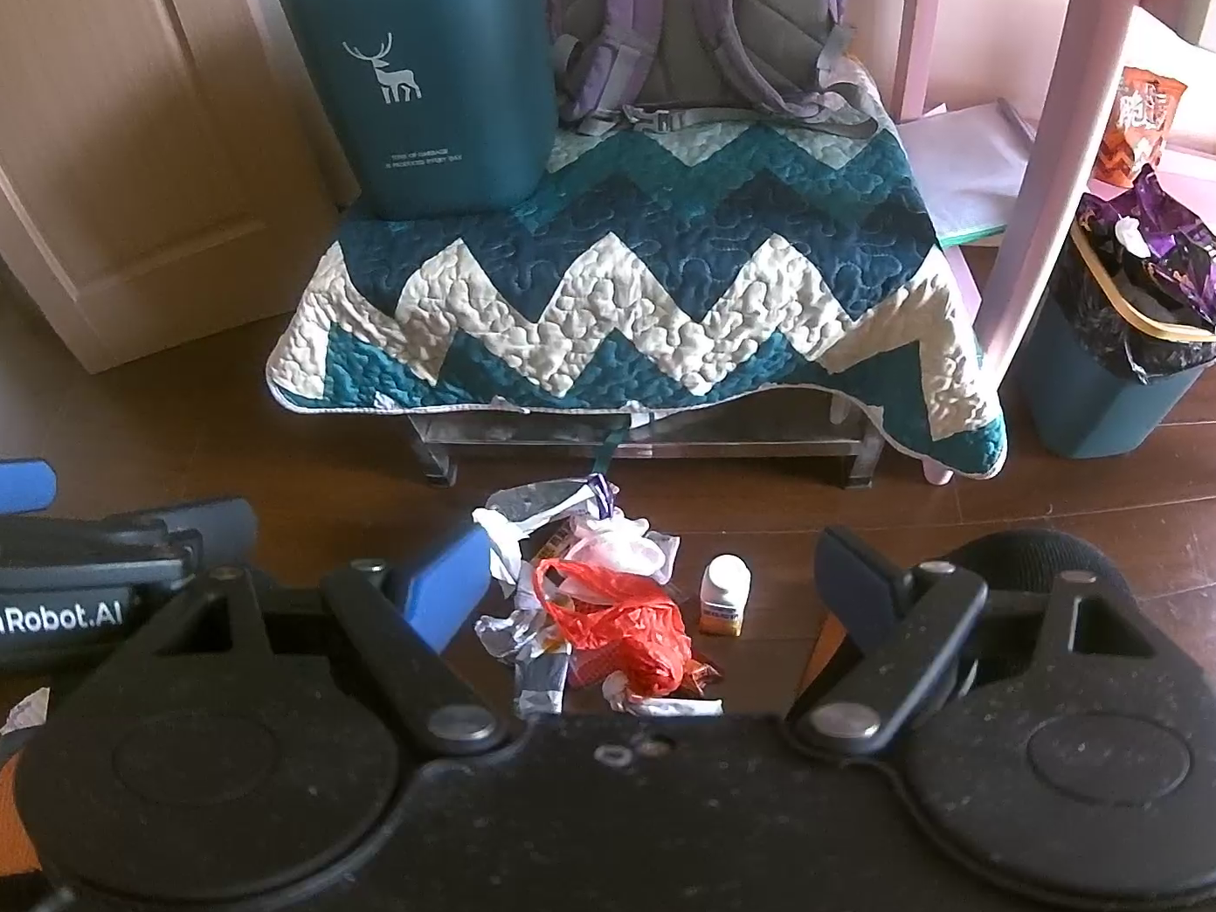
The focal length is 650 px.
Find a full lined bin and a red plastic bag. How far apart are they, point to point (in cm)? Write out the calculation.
Full lined bin: at (1122, 348), depth ≈ 59.7 cm
Red plastic bag: at (620, 623), depth ≈ 62.5 cm
Gap across the image ≈ 63.0 cm
Depth gap = 62.5 - 59.7 = 2.8 cm
Distance = √(gap across the image² + depth gap²) = √(63.0² + 2.8²) = 63.1 cm
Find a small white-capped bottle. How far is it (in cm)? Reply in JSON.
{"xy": [727, 592], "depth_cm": 61.1}
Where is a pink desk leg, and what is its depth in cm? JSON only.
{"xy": [1054, 94], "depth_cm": 39.9}
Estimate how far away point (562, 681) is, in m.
0.598
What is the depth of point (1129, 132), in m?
0.725
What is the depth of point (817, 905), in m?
0.035
